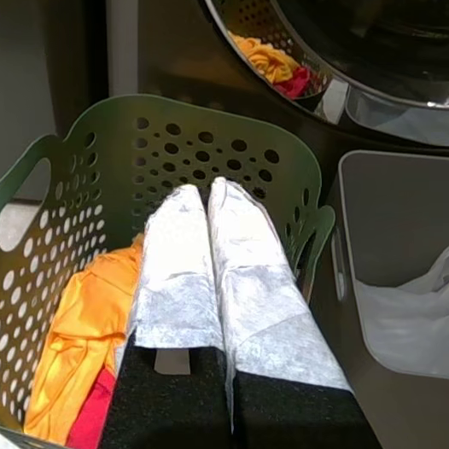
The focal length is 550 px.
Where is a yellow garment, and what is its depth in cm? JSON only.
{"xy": [273, 64], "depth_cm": 57.9}
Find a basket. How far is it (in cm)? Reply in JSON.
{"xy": [148, 142], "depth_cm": 67.2}
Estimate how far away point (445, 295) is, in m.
0.691
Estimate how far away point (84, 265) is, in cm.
73.7
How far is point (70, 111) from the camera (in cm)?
75.1
